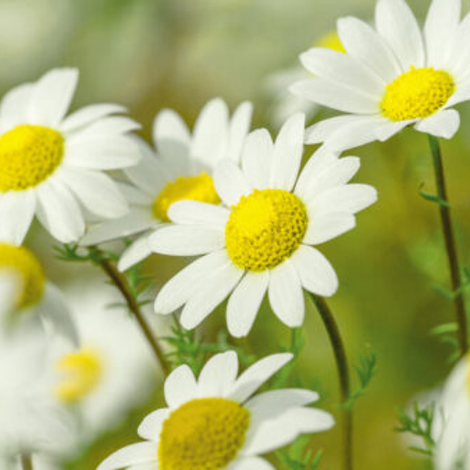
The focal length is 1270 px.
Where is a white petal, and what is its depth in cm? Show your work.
Position in the image: (287, 153)
Endpoints: (280, 188), (298, 113)
Apparent size = √((298 - 280)² + (188 - 113)²) = 77 px
Real size ≈ 1.0 cm
Depth = focal length · real size / apparent size = 1270 · 1.0 / 77 = 16.5 cm
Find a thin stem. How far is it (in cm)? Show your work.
Position in the image: (451, 246)
Endpoints: (431, 135), (465, 355)
Apparent size = √((465 - 431)² + (355 - 135)²) = 223 px
Real size ≈ 3.0 cm
Depth = focal length · real size / apparent size = 1270 · 3.0 / 223 = 17.1 cm
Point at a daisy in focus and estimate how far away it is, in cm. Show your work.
Position in the image: (260, 231)
Endpoints: (157, 312), (358, 159)
Apparent size = √((358 - 157)² + (312 - 159)²) = 253 px
Real size ≈ 3.3 cm
Depth = focal length · real size / apparent size = 1270 · 3.3 / 253 = 16.6 cm
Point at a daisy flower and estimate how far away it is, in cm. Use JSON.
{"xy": [29, 168], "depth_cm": 18.7}
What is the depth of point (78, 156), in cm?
18.8
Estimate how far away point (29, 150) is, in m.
0.188
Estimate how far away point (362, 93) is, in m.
0.180
